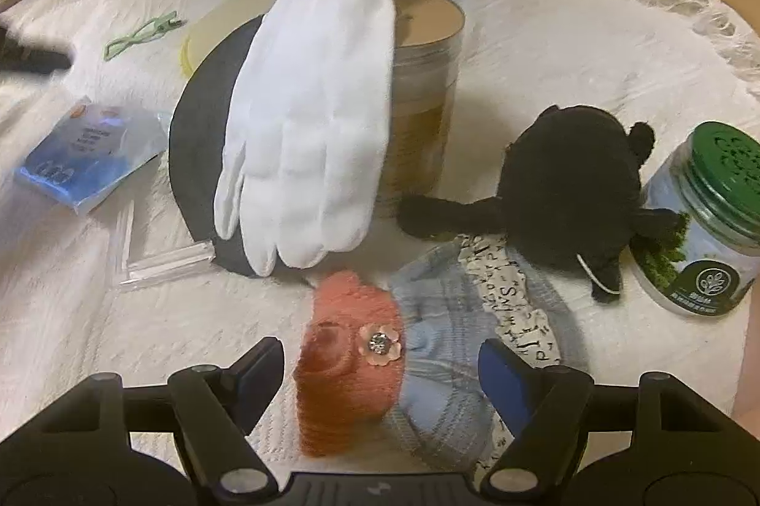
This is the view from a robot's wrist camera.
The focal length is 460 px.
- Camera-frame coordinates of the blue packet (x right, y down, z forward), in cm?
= [-18.5, -5.1, 24.1]
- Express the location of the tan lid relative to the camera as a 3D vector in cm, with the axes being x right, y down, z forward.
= [2.1, -9.6, 18.2]
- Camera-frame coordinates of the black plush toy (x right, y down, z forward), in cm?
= [8.0, -2.4, 18.7]
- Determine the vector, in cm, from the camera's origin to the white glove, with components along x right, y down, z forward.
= [-2.3, -5.3, 16.5]
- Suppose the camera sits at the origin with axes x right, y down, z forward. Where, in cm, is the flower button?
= [0.0, 4.2, 17.4]
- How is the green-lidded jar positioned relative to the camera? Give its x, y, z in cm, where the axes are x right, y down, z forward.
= [14.5, -0.6, 16.3]
